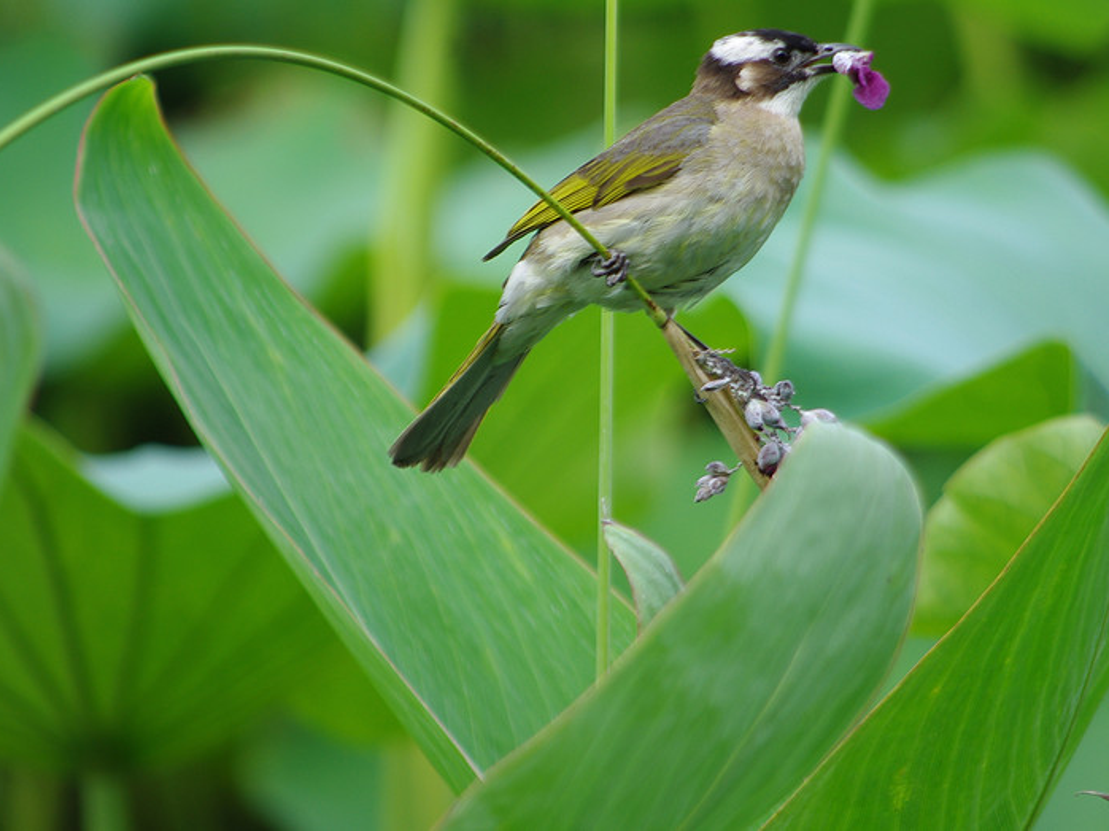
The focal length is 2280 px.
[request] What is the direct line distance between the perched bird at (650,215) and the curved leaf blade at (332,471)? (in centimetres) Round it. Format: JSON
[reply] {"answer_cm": 15}
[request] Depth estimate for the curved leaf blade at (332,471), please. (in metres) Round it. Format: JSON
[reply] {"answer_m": 0.75}
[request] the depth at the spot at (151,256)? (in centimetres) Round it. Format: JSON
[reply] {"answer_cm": 70}
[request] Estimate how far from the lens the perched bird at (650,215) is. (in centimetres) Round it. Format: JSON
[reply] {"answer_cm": 67}
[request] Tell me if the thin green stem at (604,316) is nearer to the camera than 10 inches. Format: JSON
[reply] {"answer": false}
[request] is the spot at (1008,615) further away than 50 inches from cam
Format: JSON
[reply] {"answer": false}
